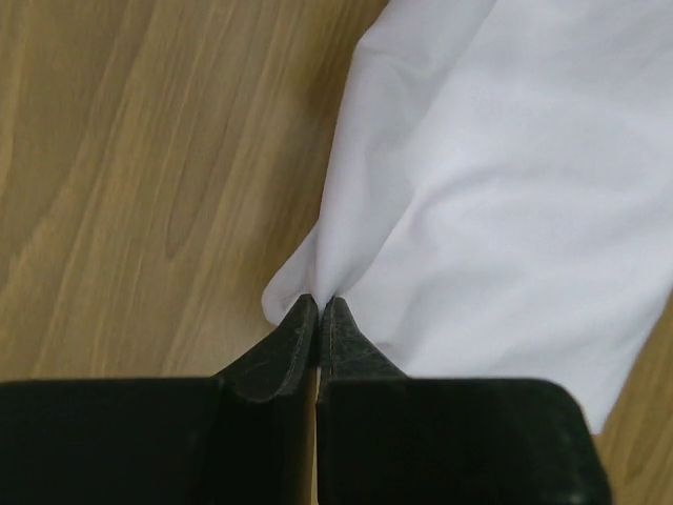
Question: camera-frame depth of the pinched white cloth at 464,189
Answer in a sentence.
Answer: The depth is 19.8 centimetres.

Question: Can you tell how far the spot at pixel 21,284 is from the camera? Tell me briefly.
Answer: Approximately 19.3 centimetres.

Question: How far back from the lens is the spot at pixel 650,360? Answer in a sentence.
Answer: I'd say 23.1 centimetres.

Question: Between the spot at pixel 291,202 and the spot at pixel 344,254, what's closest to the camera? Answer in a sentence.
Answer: The spot at pixel 344,254 is the nearer one.

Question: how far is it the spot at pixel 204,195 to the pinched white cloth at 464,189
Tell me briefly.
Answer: roughly 12.5 centimetres

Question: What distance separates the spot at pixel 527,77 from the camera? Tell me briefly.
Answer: Roughly 19.4 centimetres.

